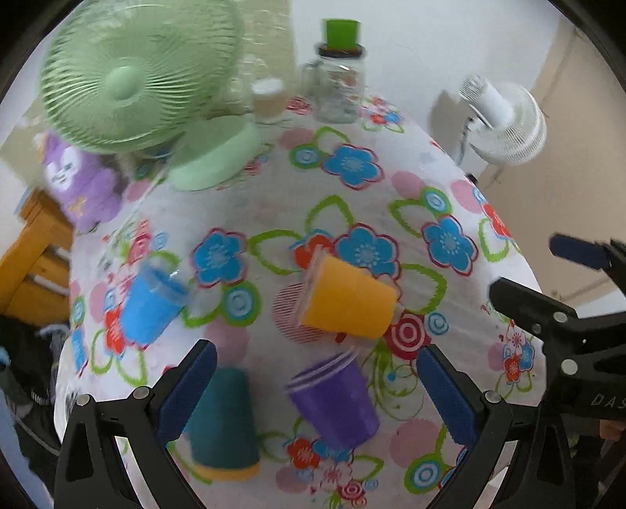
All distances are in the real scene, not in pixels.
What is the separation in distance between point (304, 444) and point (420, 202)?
0.32 m

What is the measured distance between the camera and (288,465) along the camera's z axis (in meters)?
0.19

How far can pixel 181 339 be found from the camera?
0.24 metres

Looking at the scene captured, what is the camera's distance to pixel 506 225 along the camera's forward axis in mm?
1033

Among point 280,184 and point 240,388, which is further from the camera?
point 280,184

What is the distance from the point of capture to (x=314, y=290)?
18.5cm

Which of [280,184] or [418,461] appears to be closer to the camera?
[418,461]

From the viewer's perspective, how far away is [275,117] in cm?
35.5

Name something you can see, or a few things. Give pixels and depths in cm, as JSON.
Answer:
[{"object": "orange cup", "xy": [348, 302], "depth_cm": 19.2}, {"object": "blue cup", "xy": [151, 304], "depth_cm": 19.5}, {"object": "teal cup", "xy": [225, 423], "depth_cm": 16.7}, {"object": "flowered tablecloth", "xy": [352, 219], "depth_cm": 28.4}, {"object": "purple cup", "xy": [333, 403], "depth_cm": 15.9}]

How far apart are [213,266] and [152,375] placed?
0.523 ft

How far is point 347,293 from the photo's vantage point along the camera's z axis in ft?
0.63

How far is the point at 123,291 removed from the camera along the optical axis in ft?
0.85

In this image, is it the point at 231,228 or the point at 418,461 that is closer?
the point at 418,461

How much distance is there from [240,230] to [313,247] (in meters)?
0.09

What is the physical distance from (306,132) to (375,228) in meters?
0.21

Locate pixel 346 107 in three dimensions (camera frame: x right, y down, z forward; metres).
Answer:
(0.051, -0.266, 0.319)

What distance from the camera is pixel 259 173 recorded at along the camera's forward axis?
1.037 ft

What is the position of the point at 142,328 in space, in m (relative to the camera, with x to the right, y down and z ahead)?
(-0.183, 0.059, 0.202)
